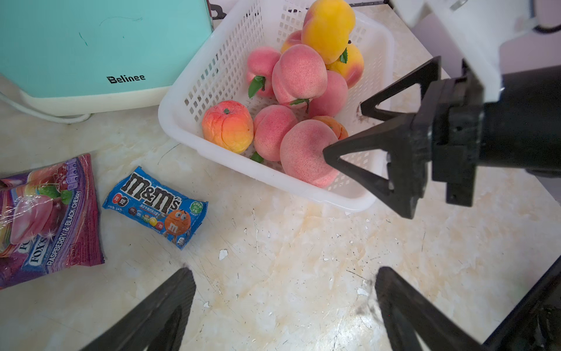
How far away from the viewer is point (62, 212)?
0.737 feet

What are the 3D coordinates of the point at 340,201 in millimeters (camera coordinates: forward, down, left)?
(208, 32, -62)

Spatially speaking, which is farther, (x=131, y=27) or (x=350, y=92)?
(x=350, y=92)

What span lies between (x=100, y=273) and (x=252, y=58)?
1.084 ft

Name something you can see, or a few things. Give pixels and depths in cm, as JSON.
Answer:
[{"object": "mint-green toaster", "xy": [91, 45], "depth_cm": 22.0}, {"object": "basket", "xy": [303, 189], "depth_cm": 20.4}, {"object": "blue chocolate packet", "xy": [155, 206], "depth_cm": 25.3}, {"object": "purple sweet bag", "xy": [51, 218], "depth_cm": 22.1}]

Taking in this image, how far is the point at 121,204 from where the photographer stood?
0.809ft

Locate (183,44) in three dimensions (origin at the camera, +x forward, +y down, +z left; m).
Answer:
(0.256, -0.152, 0.130)

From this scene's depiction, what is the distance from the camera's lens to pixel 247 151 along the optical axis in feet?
1.05

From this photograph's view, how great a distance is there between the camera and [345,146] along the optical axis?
0.16 metres

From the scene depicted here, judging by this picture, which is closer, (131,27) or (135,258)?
(131,27)

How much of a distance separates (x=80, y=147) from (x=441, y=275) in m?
0.57

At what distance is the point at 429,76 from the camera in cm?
18.2

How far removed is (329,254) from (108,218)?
0.30 m

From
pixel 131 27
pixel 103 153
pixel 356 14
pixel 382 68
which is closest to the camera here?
pixel 131 27

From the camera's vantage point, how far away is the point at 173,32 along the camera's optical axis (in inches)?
9.52

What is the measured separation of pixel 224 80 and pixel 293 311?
1.044ft

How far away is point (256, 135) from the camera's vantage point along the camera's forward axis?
0.889 feet

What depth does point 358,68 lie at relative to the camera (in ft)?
1.17
